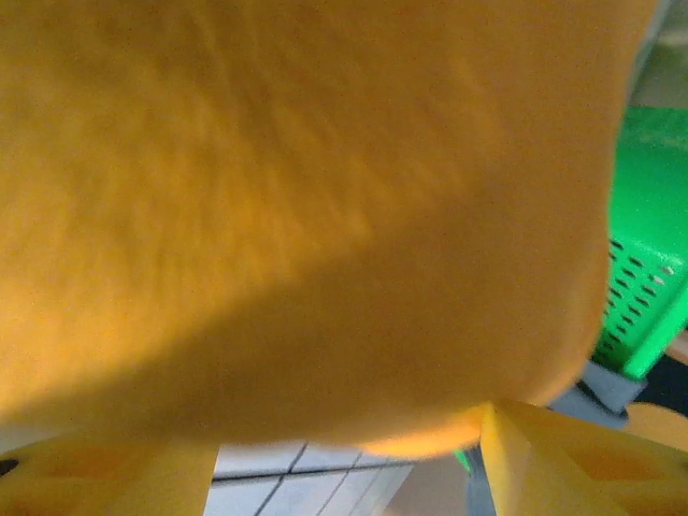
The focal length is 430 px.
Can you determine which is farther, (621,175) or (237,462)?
(621,175)

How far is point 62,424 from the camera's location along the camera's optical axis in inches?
2.59

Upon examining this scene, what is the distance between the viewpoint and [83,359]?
0.203 ft

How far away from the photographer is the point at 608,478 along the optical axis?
0.215 feet

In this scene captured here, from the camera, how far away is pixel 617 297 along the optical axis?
23.0 centimetres

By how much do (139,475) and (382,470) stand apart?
13.17 inches

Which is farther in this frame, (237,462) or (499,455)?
(237,462)

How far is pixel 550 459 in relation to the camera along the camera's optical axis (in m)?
0.066

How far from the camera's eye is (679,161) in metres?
0.218

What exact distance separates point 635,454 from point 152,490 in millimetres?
76

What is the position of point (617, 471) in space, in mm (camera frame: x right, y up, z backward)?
(43, -33, -66)

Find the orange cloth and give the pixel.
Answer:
[301,194]

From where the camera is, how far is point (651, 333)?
0.215 m

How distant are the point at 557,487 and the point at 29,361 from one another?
7.9 cm

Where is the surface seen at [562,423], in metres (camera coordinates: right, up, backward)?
(0.040, -0.029, -0.077)

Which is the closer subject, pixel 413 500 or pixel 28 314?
pixel 28 314

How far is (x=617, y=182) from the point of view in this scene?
0.228m

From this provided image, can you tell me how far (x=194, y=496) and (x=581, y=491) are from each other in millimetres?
67
